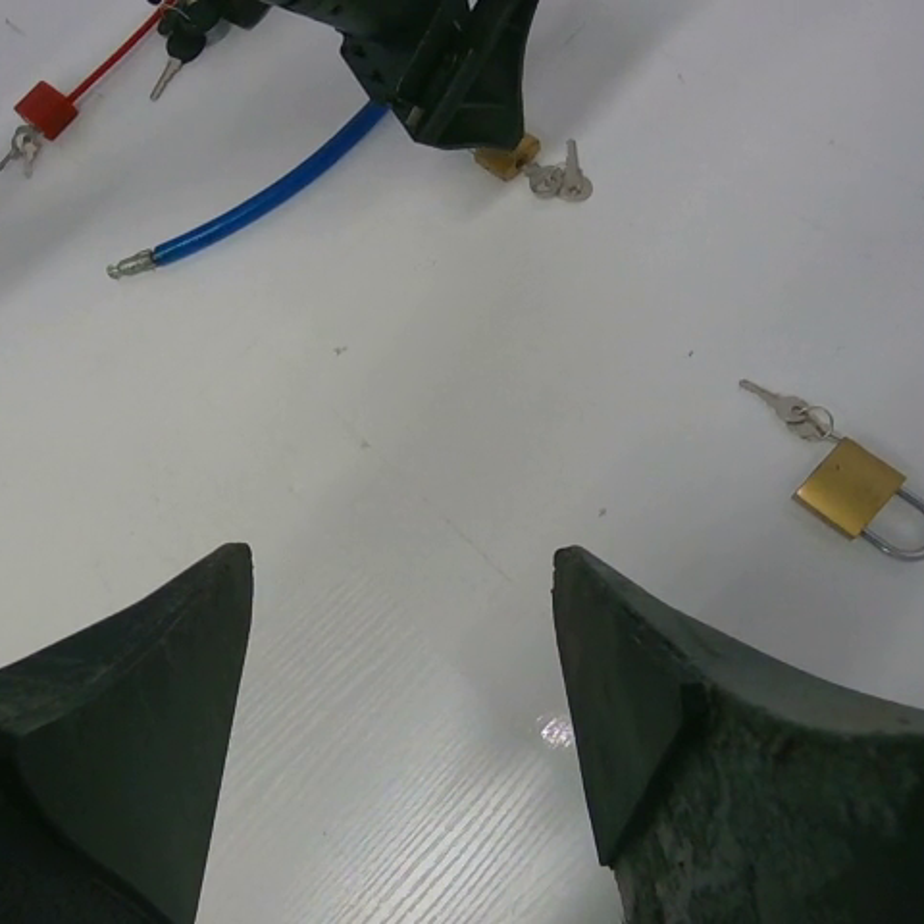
[request] Relative to the gripper, how far over to the left or right is the key at pixel <576, 187>? I need it in cm. Answer in a sentence.
[reply] The left/right displacement of the key at pixel <576, 187> relative to the tool tip is 9.7 cm to the right.
[request] does the padlock at pixel <849, 489> fall within 45 cm of gripper tips
Answer yes or no.
[reply] Yes.
[request] By how much should the gripper move forward to bring its tips level with the key at pixel <576, 187>? I need it in cm. Answer in a sentence.
[reply] Counting only the direction the gripper points, the key at pixel <576, 187> is ahead of the jaw tips by 31.6 cm.
